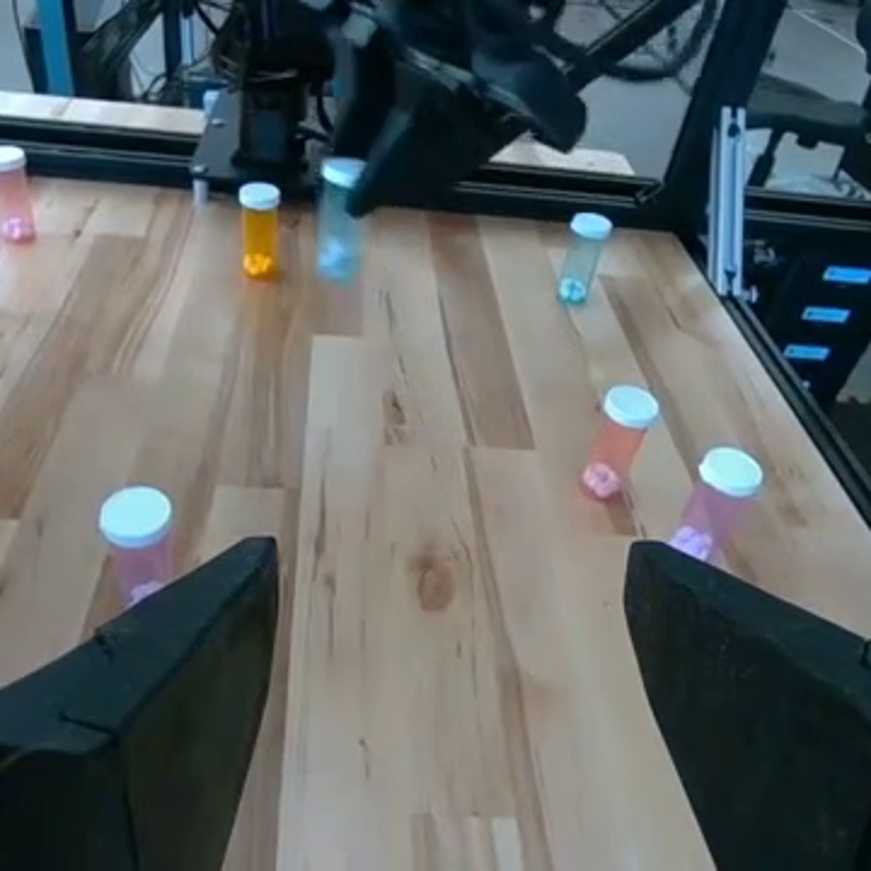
If a robot mixed up left and right and fetched what it thought was the left one of the cap at pixel [630, 407] and the pink medicine bottle at pixel [136, 509] in this image, which would it bring, the cap at pixel [630, 407] or the pink medicine bottle at pixel [136, 509]? Answer in JSON.
=> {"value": "the cap"}
If x increases rightward in the image, is the image x of the cap at pixel [630, 407] minus the image x of the pink medicine bottle at pixel [136, 509] negative or positive? Answer in JSON.
=> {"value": "positive"}
